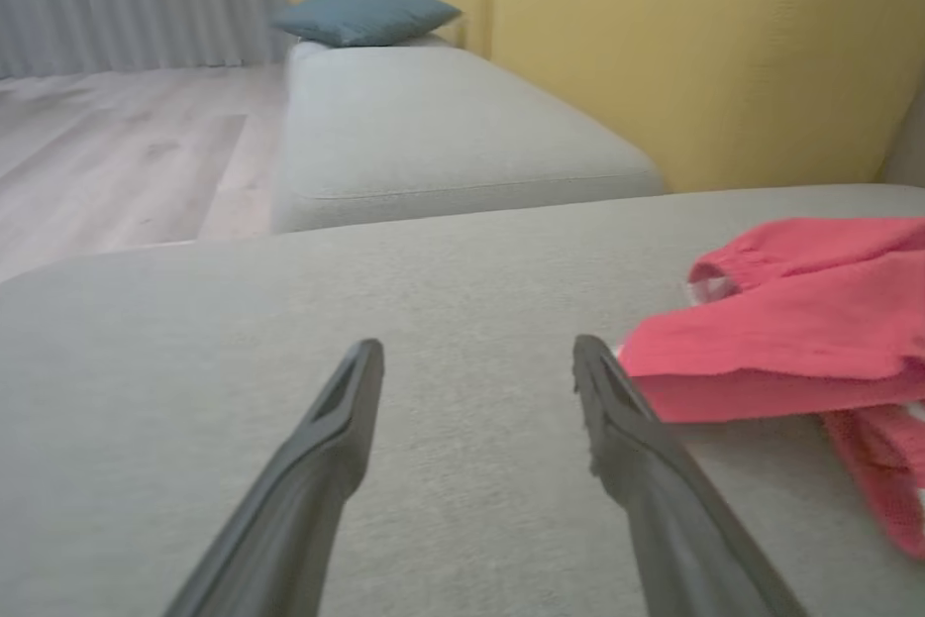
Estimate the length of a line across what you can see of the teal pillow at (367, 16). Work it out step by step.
Real size ≈ 61.0 cm
Endpoints: (275, 19), (457, 14)
Apparent size = √((457 − 275)² + (19 − 14)²) = 182 px
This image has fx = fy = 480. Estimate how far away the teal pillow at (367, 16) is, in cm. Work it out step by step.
Distance = focal length × real size / apparent size = 480 × 61.0 / 182 = 160.9 cm
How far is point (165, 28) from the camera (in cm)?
294.8
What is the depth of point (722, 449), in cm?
23.4
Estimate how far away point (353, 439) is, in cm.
8.3
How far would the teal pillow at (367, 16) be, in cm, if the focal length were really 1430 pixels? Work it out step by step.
Distance = focal length × real size / apparent size = 1430 × 61.0 / 182 = 479.3 cm
